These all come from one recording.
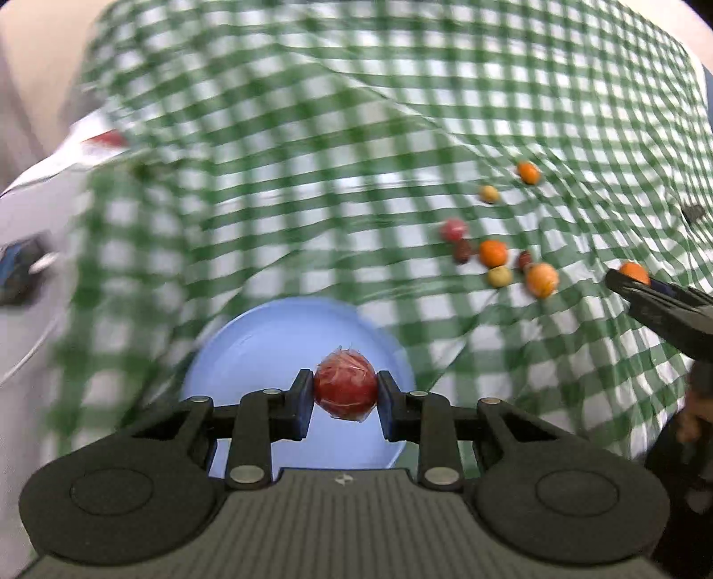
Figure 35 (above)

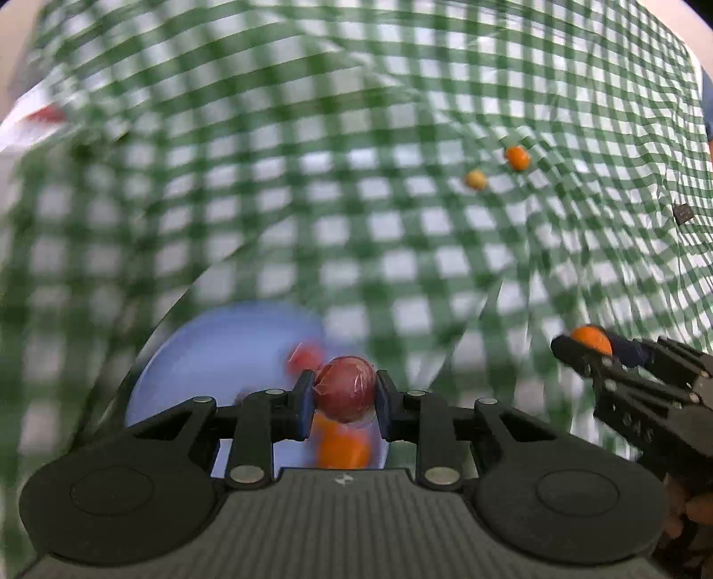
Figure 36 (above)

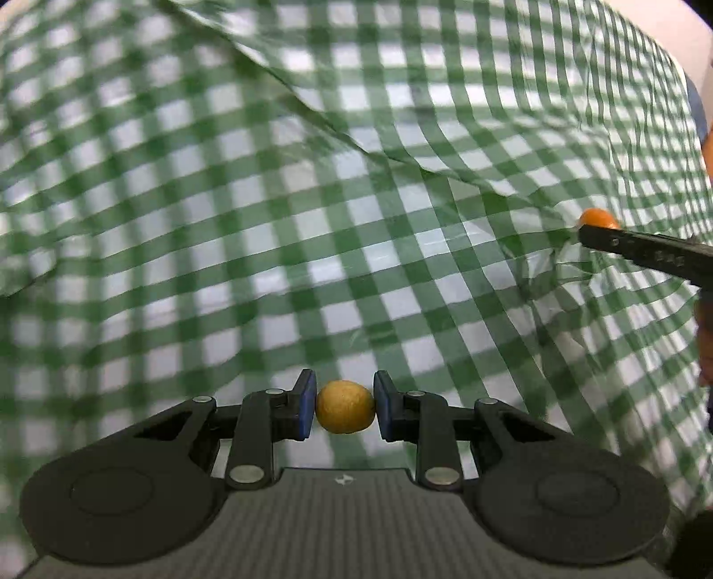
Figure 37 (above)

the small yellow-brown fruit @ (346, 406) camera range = 121 millimeters
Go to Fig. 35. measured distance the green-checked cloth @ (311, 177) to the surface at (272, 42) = 235 millimeters
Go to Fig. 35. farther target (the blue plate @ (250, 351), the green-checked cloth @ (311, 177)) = the green-checked cloth
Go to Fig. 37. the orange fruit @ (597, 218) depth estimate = 215 millimeters
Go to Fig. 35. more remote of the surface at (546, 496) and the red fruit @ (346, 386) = the red fruit @ (346, 386)
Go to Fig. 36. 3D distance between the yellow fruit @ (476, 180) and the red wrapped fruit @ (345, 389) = 368 millimeters
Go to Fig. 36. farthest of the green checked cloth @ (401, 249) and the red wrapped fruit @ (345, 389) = the green checked cloth
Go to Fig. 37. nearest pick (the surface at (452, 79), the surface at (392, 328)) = the surface at (392, 328)
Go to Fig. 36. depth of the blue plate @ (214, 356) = 262 millimeters
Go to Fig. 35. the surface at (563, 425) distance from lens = 253 millimeters
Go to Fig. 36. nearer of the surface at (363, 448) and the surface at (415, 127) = the surface at (363, 448)
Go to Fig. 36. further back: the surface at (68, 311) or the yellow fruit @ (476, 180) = the yellow fruit @ (476, 180)
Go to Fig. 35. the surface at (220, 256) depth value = 404 millimeters
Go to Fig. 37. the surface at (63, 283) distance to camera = 270 millimeters
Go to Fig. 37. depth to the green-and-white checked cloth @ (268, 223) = 353 millimeters
